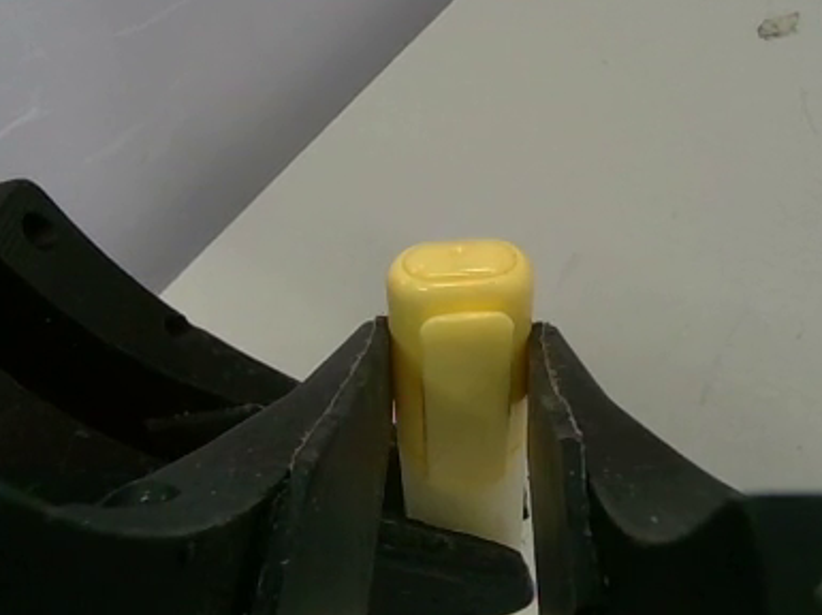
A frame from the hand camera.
- Euclidean distance to the yellow highlighter near (460, 295) from fingertips: 23 mm.
